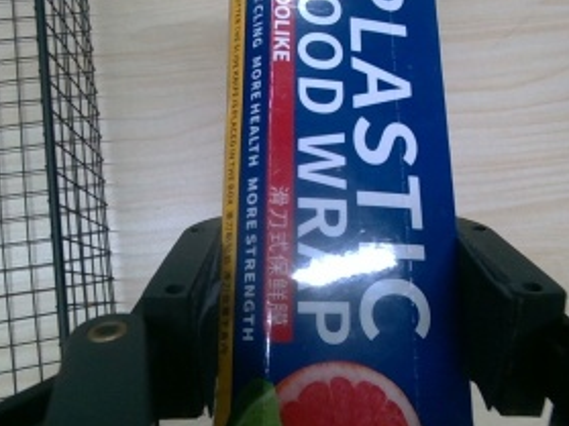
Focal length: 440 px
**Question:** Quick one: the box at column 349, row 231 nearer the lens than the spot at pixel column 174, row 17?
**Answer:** yes

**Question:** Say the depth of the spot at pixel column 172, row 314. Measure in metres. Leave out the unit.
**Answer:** 0.070

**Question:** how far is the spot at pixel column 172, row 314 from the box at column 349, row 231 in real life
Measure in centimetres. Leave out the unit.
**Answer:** 3.7

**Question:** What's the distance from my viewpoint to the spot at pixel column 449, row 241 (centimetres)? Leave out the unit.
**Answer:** 9.0

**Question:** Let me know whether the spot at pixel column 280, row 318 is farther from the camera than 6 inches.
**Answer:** no

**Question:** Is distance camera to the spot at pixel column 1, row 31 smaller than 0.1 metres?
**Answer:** no

